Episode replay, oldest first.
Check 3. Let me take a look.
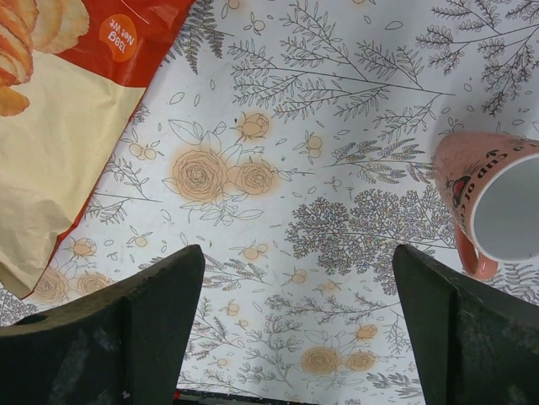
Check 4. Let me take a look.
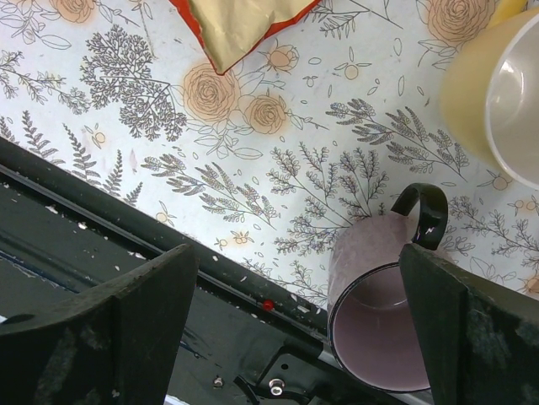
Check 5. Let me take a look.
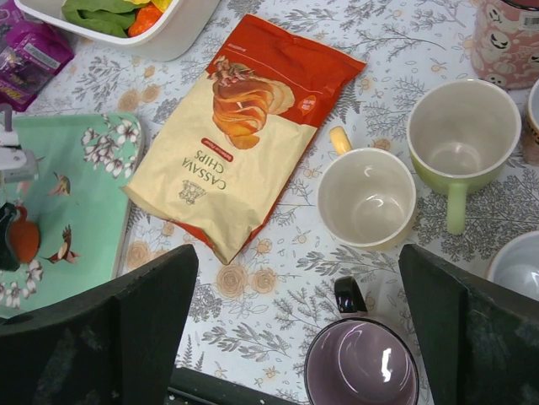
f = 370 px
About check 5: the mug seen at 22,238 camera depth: 54 cm
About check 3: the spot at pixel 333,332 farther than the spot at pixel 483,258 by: 12 cm
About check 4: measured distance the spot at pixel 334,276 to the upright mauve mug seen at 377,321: 7 cm
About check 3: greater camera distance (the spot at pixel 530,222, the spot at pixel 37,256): the spot at pixel 37,256
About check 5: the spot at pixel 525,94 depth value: 34 cm
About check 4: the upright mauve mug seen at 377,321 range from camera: 27 cm
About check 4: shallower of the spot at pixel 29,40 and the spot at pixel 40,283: the spot at pixel 29,40
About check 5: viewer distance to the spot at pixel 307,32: 47 cm
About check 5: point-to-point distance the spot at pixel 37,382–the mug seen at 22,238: 57 cm
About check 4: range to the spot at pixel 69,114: 28 cm
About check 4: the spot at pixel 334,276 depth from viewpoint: 23 cm
